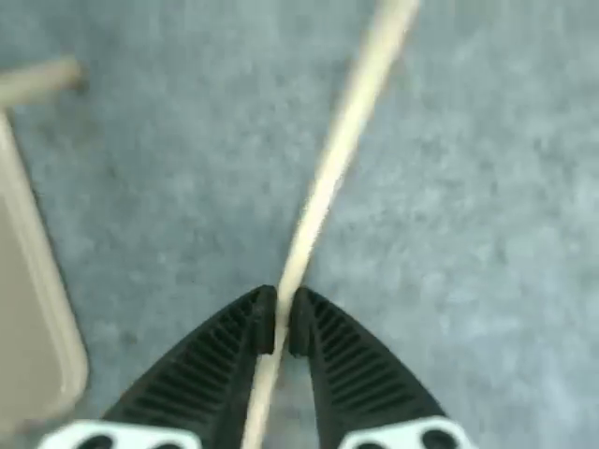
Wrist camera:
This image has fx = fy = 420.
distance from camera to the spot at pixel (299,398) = 127mm
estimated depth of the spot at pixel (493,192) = 107mm
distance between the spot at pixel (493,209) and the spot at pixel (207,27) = 84mm
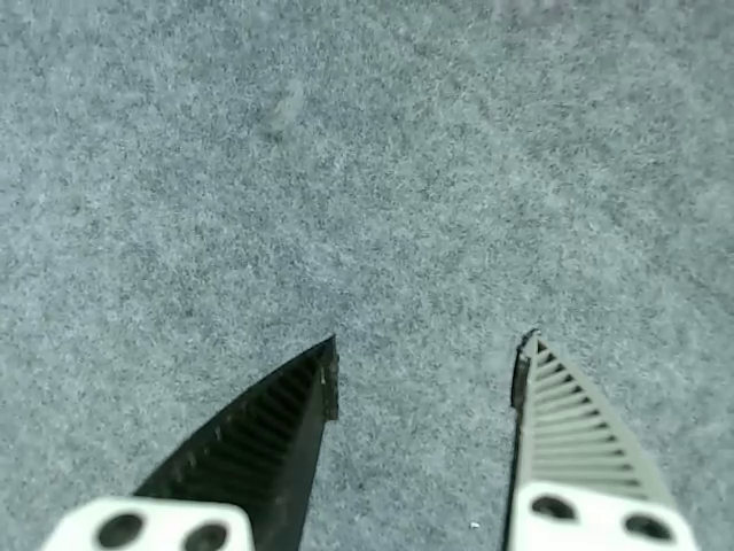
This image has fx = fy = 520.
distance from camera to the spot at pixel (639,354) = 187mm
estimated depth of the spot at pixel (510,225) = 189mm
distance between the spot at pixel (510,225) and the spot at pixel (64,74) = 179mm
